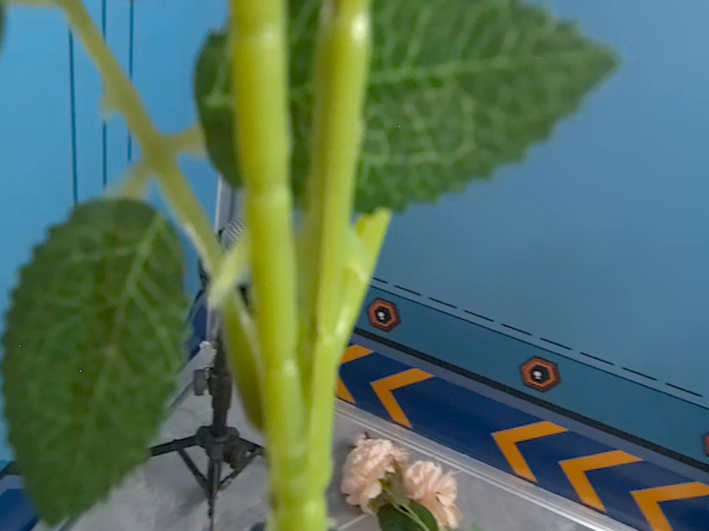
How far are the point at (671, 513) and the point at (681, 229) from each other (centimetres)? 33.4 cm
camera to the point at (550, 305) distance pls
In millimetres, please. 668 mm
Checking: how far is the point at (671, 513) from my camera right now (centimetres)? 71.9 cm
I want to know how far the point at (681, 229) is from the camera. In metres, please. 0.593 m
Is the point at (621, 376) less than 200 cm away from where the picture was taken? Yes
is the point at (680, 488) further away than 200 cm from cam No
